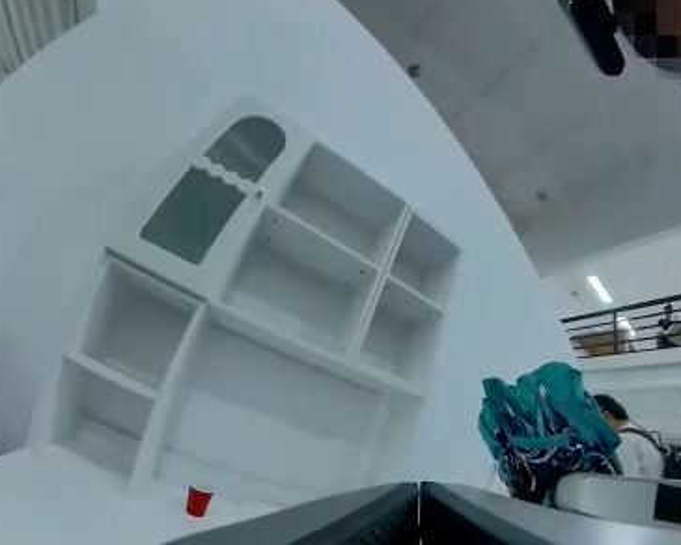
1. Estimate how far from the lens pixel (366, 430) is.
969 mm
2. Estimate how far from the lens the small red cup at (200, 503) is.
553 mm
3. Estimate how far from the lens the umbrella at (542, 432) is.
130 mm
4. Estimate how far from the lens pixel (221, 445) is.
804 mm
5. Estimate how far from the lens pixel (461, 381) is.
1173 mm
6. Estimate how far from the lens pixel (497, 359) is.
1322 mm
